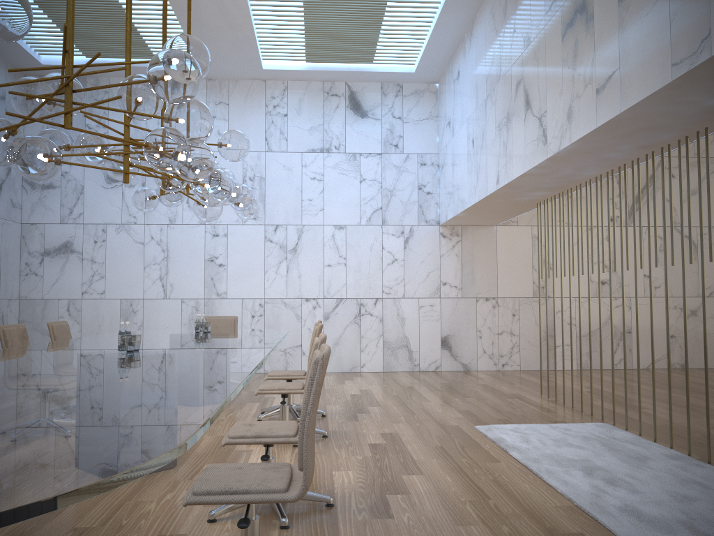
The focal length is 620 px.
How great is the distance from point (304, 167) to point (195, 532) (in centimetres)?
801

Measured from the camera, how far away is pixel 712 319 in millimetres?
10919

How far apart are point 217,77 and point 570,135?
707 cm

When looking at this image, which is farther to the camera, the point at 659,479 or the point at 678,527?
the point at 659,479

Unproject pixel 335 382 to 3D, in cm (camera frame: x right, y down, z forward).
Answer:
(-32, 169, 919)

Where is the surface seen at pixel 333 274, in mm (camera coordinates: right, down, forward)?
(-398, 113, 10523)

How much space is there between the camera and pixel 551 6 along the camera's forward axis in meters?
5.61

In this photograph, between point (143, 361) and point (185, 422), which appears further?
point (143, 361)

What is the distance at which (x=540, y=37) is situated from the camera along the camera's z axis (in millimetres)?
5888

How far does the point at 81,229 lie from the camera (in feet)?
33.7

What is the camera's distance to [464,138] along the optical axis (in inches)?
352

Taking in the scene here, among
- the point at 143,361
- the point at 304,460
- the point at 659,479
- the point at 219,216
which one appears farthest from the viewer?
the point at 219,216

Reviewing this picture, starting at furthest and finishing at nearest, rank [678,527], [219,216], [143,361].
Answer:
[219,216] > [143,361] > [678,527]

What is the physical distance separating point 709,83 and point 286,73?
7667 mm

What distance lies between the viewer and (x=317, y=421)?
6141 mm

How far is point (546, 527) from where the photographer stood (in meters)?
3.25

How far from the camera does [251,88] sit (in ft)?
34.8

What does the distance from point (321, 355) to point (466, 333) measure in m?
8.37

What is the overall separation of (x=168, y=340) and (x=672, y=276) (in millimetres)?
8962

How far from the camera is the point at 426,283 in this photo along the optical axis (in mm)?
10618

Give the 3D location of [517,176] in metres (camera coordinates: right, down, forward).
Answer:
(1.71, -0.97, 6.56)

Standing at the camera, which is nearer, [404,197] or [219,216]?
[219,216]

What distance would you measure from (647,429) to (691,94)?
319 centimetres
